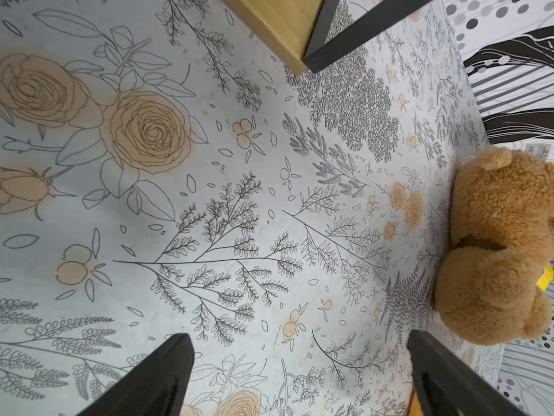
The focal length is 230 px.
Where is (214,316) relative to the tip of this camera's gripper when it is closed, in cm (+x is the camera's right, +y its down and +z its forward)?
(-4.7, 1.3, 5.7)

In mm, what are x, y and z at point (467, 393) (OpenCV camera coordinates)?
(49, 44, 56)

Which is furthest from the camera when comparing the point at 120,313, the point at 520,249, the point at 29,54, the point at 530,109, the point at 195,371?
the point at 530,109

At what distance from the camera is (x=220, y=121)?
14.7 cm

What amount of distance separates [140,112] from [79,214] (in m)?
0.054

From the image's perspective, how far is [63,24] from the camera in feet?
0.359

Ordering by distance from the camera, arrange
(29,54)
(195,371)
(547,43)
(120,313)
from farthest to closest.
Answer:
1. (547,43)
2. (195,371)
3. (120,313)
4. (29,54)

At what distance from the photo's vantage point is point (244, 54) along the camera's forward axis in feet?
0.499

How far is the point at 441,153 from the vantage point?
31.0 cm

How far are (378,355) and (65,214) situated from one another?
0.295m

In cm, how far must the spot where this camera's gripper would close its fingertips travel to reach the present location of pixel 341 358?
16.1

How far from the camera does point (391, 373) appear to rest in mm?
271

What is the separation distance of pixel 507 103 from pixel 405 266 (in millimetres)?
341

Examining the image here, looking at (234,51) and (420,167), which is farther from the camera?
(420,167)

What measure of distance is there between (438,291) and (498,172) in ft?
0.521

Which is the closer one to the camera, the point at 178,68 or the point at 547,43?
the point at 178,68

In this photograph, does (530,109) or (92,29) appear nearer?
(92,29)

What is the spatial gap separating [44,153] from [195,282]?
0.089 meters

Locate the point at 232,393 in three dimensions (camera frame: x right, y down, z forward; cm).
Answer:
(-2.9, 11.8, 16.1)

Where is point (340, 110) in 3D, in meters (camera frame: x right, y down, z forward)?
(0.057, -0.079, 0.201)

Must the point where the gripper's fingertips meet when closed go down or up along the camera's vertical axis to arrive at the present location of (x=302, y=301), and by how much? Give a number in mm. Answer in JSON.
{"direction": "down", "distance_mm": 20}

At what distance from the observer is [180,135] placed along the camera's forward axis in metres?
0.136

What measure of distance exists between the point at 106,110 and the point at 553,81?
54.3 centimetres

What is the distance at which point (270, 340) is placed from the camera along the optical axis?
175mm

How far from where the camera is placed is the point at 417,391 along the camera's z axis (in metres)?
0.077

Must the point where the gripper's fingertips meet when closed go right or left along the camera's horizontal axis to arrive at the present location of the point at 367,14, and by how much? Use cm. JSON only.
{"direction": "right", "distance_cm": 3.7}

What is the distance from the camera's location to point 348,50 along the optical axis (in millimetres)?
135
